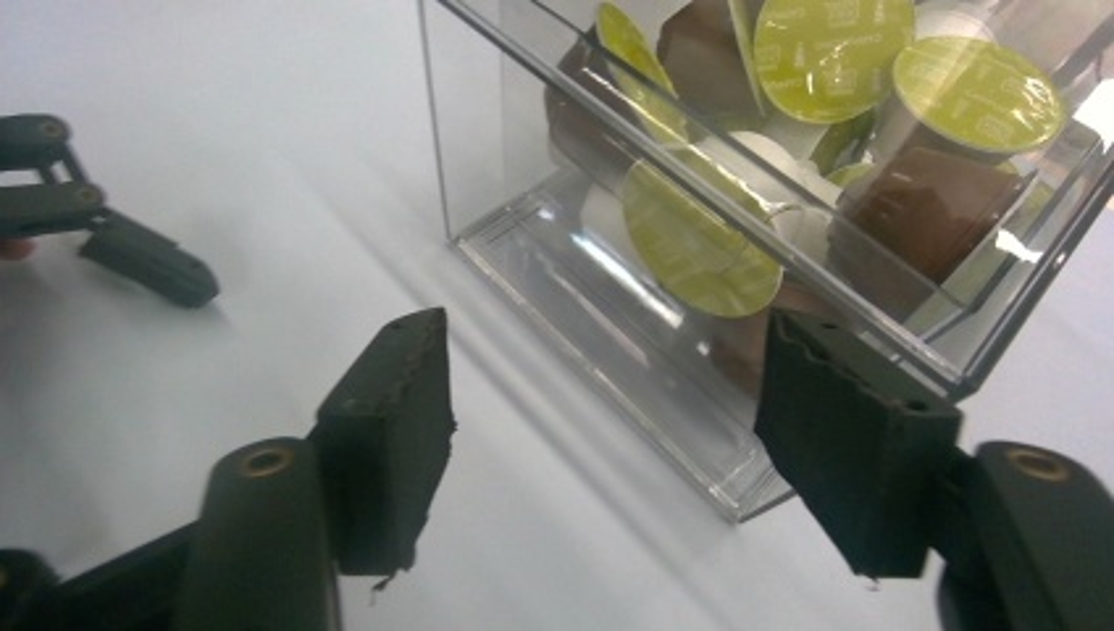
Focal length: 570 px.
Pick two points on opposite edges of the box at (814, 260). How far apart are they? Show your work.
Actual size ≈ 18.4 cm
Endpoints: (466, 260), (1065, 260)
Size in pixels = 1065 − 466 = 599 px
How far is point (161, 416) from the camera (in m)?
0.191
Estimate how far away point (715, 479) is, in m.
0.195
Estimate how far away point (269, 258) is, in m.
0.227
